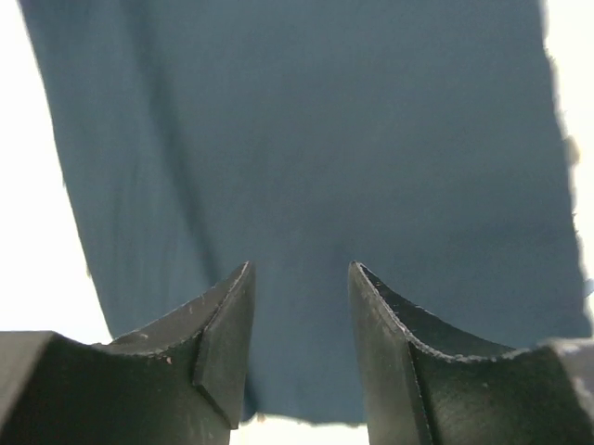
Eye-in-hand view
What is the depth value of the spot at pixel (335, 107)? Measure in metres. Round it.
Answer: 0.23
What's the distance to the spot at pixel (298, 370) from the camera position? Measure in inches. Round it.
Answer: 11
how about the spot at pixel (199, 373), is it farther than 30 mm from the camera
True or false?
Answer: true
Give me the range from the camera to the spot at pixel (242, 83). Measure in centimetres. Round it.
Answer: 25
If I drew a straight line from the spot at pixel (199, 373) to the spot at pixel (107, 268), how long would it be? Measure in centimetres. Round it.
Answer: 30
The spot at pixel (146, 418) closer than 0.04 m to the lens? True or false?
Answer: false
